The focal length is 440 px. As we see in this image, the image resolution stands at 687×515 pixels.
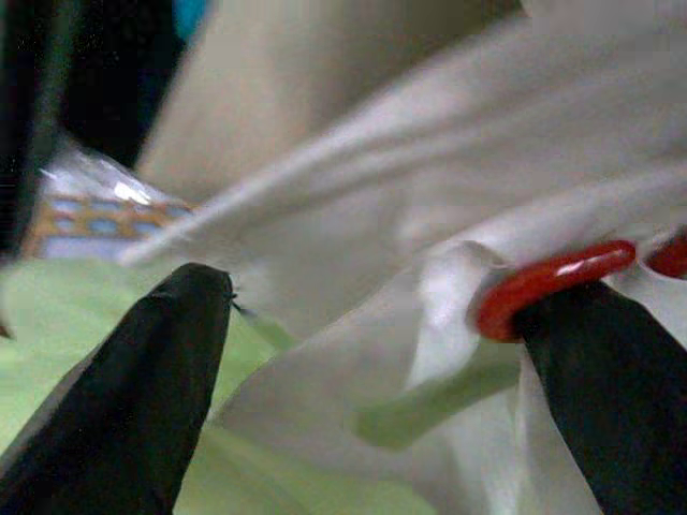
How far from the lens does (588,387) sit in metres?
0.072

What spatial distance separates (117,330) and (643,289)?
9.4 centimetres

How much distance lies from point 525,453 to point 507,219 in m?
0.054

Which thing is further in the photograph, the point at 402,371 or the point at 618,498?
the point at 402,371

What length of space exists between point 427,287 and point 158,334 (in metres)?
0.051

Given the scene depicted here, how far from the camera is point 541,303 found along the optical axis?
83mm

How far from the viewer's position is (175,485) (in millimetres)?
67

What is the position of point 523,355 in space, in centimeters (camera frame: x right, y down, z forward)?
(3.9, 2.2, 9.4)

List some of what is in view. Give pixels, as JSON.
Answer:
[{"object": "shiny red ring", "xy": [549, 285]}]

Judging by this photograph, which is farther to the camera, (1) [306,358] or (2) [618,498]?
(1) [306,358]

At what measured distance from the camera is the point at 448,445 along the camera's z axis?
11.1 centimetres

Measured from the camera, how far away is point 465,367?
0.100 meters

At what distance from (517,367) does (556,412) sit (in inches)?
0.73

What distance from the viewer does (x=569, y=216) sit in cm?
7.6

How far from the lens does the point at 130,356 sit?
61mm

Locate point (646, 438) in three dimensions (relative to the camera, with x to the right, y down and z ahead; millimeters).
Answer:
(43, 26, 61)

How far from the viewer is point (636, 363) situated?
64 millimetres
